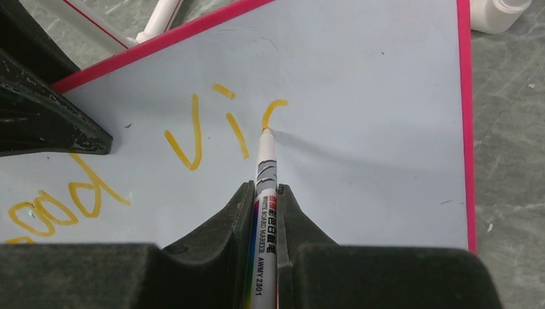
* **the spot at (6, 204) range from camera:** 19.5cm
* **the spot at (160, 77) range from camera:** 16.1cm
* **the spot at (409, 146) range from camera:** 19.0cm
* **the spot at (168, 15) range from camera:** 39.6cm
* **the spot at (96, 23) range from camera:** 30.7cm
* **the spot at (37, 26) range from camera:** 14.8cm
